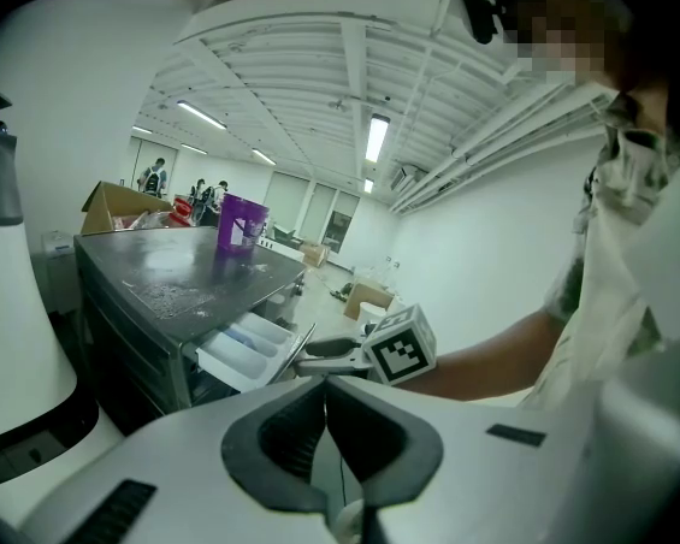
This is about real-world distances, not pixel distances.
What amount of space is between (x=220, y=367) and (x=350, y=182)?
530.4 centimetres

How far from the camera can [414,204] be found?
4084 millimetres

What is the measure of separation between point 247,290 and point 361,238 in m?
4.932

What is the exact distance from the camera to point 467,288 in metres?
1.591

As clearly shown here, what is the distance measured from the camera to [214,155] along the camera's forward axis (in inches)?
187.32

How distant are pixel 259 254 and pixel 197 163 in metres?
7.292

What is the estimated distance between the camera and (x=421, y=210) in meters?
3.846

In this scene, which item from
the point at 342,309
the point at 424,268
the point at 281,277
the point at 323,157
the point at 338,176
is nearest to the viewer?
the point at 281,277

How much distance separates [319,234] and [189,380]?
17.123 feet

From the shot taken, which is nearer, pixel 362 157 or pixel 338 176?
pixel 362 157

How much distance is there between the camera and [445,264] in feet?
7.092

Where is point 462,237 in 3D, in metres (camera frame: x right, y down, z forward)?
(1.466, -0.423, 1.971)

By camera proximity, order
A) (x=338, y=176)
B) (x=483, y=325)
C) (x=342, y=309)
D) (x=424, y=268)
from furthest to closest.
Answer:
(x=338, y=176) > (x=342, y=309) > (x=424, y=268) > (x=483, y=325)

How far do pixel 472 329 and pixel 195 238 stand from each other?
1901 millimetres

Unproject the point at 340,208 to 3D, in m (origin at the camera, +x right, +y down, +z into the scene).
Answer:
(0.014, -1.826, 5.121)

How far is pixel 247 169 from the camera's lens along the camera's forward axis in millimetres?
4909

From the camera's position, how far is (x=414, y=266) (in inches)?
125.14

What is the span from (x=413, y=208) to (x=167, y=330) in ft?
15.963

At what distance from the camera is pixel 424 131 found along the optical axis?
195.9cm

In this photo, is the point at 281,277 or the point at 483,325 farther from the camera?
the point at 483,325

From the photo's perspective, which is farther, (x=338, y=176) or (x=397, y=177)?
(x=338, y=176)

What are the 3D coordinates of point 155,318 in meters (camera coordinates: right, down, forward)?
(-0.255, 0.061, 0.176)

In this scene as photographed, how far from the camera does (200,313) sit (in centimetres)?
23.2
